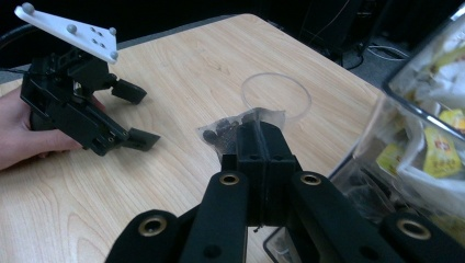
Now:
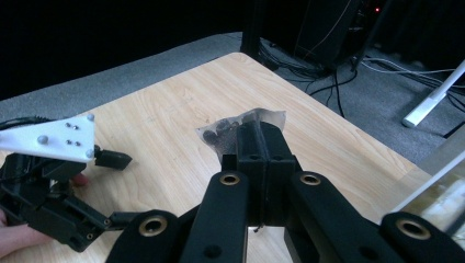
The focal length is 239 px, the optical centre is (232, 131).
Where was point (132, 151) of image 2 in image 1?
[146, 89]
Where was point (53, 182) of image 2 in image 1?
[76, 85]
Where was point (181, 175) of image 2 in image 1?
[194, 112]
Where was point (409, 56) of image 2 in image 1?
[416, 45]
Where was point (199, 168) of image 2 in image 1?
[211, 107]
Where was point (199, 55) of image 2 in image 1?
hidden
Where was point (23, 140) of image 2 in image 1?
[54, 24]
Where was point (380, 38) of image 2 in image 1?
[387, 27]
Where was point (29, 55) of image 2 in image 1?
hidden
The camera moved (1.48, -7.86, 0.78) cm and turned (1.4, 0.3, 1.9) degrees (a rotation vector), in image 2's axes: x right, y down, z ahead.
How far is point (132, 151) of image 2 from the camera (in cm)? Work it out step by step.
In image 1: (146, 89)
Lens distortion: small
Corrected for the turn = (146, 89) rotated by (-1.4, -0.3, -1.9) degrees = (144, 98)
Shift in y = 98 - 151 = -53 px
Pixels from centre = 98 - 131 = -33 px
Depth = (focal length * move down - pixels from centre * move ahead) / shift = (239 * (-7.86) - (-33) * 0.78) / (-53) = (-1878.54 - (-25.74)) / (-53) = -1852.8 / (-53) = 35.0 cm
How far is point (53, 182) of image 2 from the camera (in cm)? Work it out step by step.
In image 1: (76, 85)
Lens distortion: small
Corrected for the turn = (76, 85) rotated by (-1.4, -0.3, -1.9) degrees = (74, 96)
Shift in y = 96 - 182 = -86 px
Pixels from centre = 96 - 131 = -35 px
Depth = (focal length * move down - pixels from centre * move ahead) / shift = (239 * (-7.86) - (-35) * 0.78) / (-86) = (-1878.54 - (-27.3)) / (-86) = -1851.24 / (-86) = 21.5 cm
